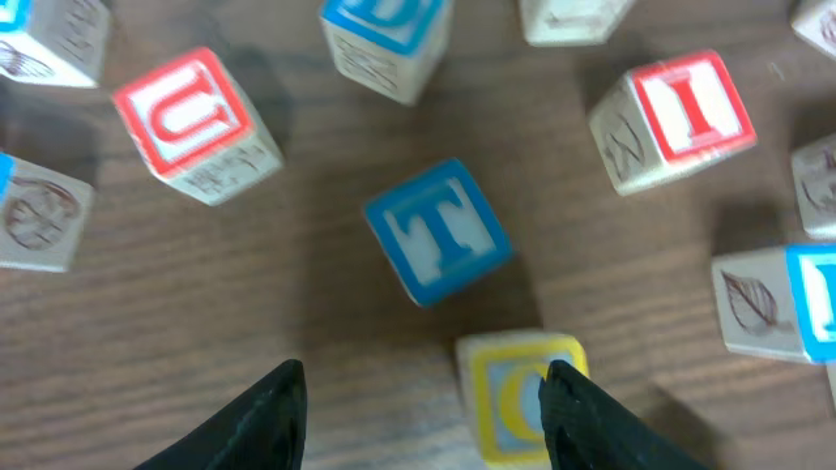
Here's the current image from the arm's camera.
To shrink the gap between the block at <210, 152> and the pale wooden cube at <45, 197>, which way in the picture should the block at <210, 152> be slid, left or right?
Left.
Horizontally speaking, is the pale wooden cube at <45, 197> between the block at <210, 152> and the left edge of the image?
Yes.
